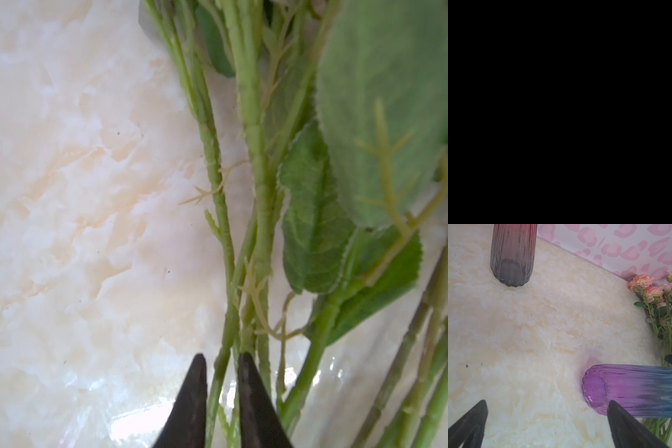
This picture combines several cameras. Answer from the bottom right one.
sideways move needed to align with the red-and-grey vase @ x=512, y=259?
Options: 2.7 inches left | 2.7 inches right
2.7 inches left
How far off is the red-and-grey vase @ x=512, y=259 from whoever took this picture?
Options: 21.3 inches | 10.6 inches
10.6 inches
In the robot's wrist image, does the tool tip move up or down to aim at the red-and-grey vase @ x=512, y=259?
Options: up | down
up
